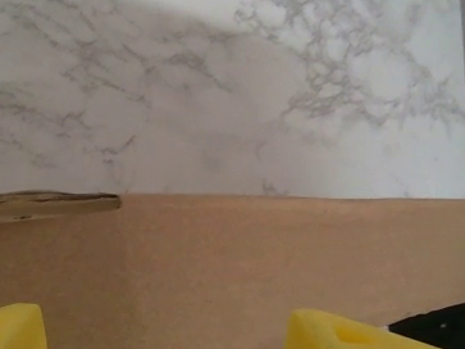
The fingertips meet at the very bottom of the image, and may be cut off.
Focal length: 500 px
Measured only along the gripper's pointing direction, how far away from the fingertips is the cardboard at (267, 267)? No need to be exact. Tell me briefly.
5 cm or so.
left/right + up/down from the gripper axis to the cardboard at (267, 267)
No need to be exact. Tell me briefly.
You'd move 3 cm right and 3 cm down.
